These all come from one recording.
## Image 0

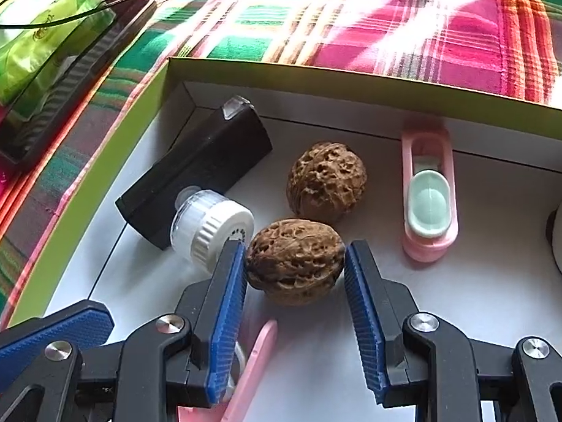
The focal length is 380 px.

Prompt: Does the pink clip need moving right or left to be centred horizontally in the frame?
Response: left

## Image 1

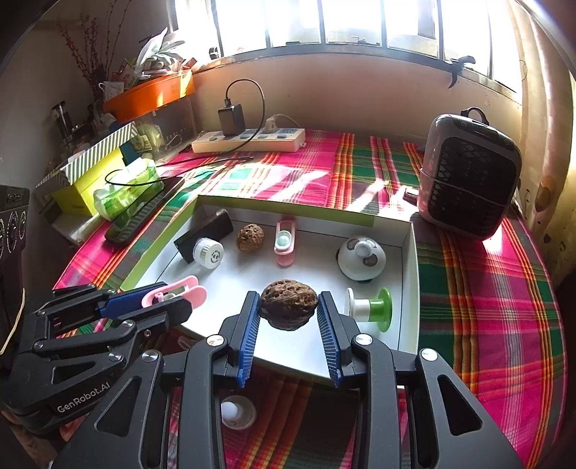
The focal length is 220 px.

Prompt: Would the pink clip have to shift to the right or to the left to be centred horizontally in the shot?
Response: right

